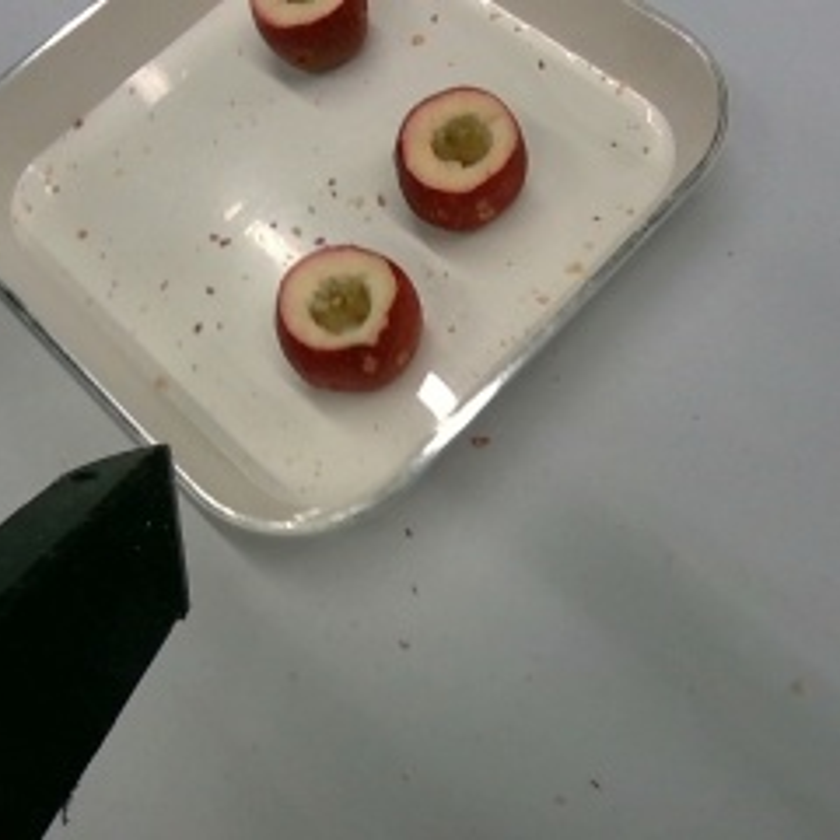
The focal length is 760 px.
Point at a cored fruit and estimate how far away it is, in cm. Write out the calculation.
Position in the image: (351, 320)
Edge pixels: (350, 246), (350, 390)
Size in the image = 390 - 246 = 144 px
Physical size ≈ 3.0 cm
Depth = focal length × physical size / size in the image = 760 × 3.0 / 144 = 15.8 cm
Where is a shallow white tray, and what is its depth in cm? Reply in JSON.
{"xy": [155, 166], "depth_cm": 19.7}
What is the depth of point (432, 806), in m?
0.145
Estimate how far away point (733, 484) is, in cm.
15.9
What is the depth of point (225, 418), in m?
0.172
